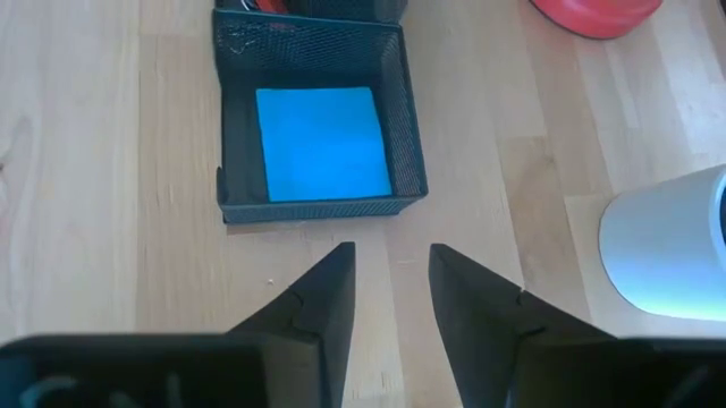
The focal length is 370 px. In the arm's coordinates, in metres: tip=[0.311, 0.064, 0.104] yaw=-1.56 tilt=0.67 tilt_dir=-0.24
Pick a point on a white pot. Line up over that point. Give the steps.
White pot: at (670, 255)
Going straight down, the gripper lands at: (340, 289)
Offset right in the picture ~ 0.198 m
Offset up in the picture ~ 0.021 m
Picture right, in the arm's axes = (cos(yaw), sin(yaw)) = (cos(-1.56), sin(-1.56)) = (0.011, -1.000)
Picture up, in the arm's axes = (-sin(yaw), cos(yaw)) = (1.000, 0.011)
Move = offset right * picture right + offset up * picture up = 0.198 * (0.011, -1.000) + 0.021 * (1.000, 0.011) = (0.023, -0.198) m
New position = tip + move = (0.311, 0.064) + (0.023, -0.198) = (0.334, -0.134) m
Length of the move = sqrt(0.023**2 + (-0.198)**2) = 0.199 m
Already lined up (within 0.02 m)? 0.199 >= 0.02, so no
